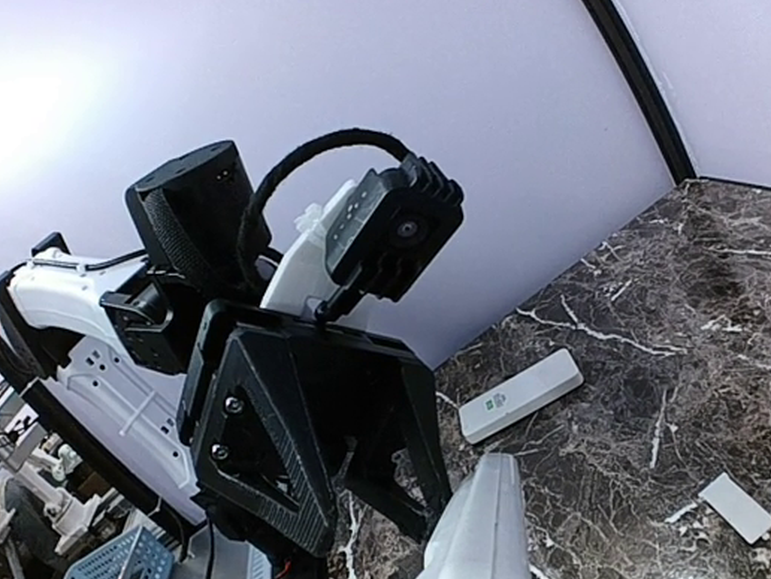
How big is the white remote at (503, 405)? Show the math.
Actual size ≈ 13.8 cm
Edges: (462, 429), (576, 364)
Apparent size = √((576 − 462)² + (429 − 364)²) = 131 px
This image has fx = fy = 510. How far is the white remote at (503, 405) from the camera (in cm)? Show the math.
Distance from the camera = focal length × actual size / apparent size = 510 × 13.8 / 131 = 53.7 cm
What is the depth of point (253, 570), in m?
0.570
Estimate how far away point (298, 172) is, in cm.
61.0
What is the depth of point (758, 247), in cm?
49.2
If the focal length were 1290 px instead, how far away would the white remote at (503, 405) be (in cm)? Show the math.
Distance from the camera = focal length × actual size / apparent size = 1290 × 13.8 / 131 = 135.9 cm
